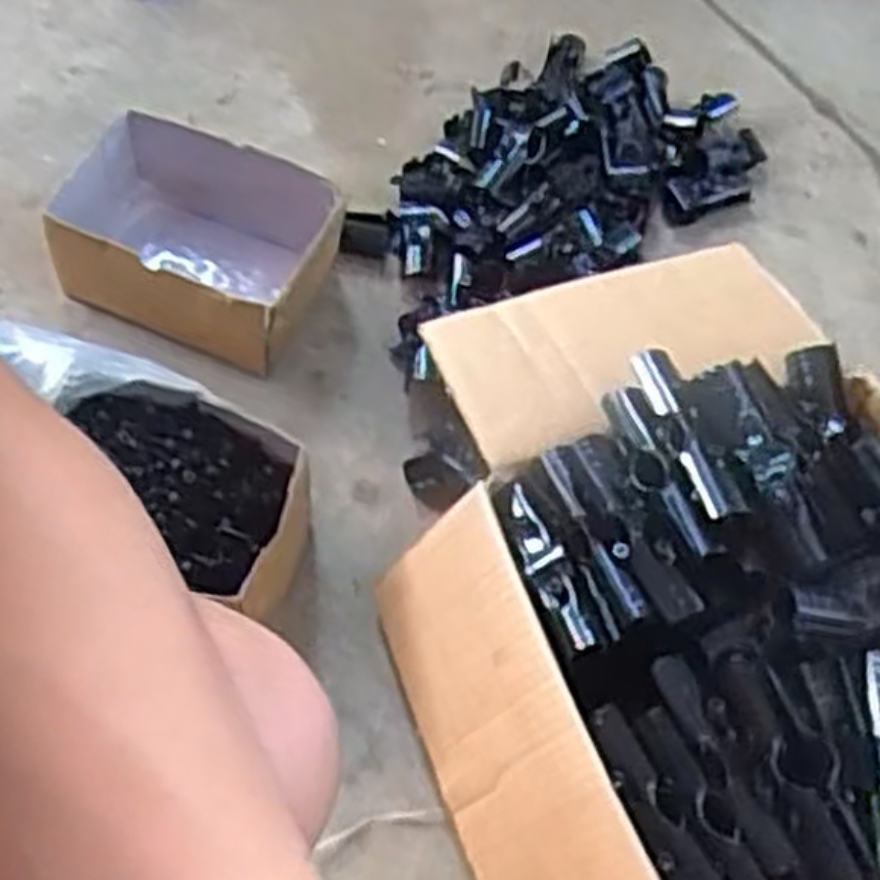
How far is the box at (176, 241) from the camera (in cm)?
93.2
